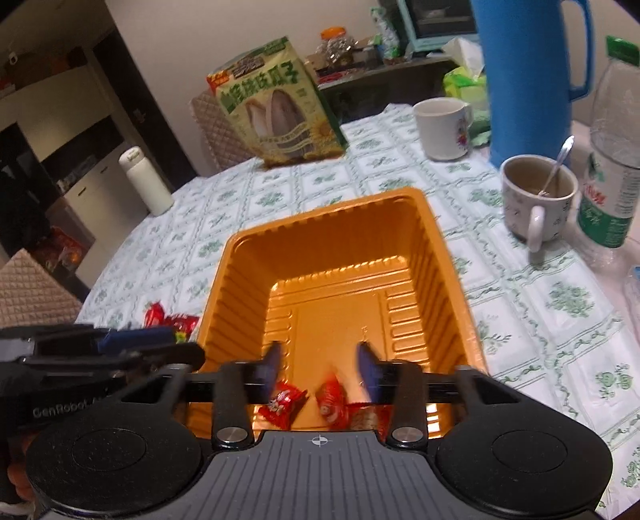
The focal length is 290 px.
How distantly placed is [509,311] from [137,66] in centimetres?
170.4

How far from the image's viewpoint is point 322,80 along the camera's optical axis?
0.928 meters

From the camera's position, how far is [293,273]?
1.115 feet

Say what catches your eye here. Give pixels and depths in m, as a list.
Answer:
- red snack packet (332, 401): 0.214 m
- orange plastic tray (445, 257): 0.209 m

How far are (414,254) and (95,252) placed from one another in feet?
8.158

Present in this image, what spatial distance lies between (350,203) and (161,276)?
0.351 metres

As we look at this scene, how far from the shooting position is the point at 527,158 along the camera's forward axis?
0.827 feet

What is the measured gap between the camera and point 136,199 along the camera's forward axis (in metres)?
2.531

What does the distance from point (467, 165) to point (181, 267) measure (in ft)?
1.560

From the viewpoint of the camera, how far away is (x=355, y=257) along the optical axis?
321mm

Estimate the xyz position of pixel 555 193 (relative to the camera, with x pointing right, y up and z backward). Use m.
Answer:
(0.258, 0.092, -0.242)

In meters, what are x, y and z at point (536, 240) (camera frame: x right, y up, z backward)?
(0.194, 0.033, -0.215)

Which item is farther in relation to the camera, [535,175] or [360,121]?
[360,121]

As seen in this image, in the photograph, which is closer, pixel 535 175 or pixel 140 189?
pixel 535 175

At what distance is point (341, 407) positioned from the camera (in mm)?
213

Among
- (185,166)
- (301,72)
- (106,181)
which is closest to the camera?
(301,72)

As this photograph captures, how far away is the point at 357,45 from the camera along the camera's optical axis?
3.107 feet

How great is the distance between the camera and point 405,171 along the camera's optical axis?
426 millimetres
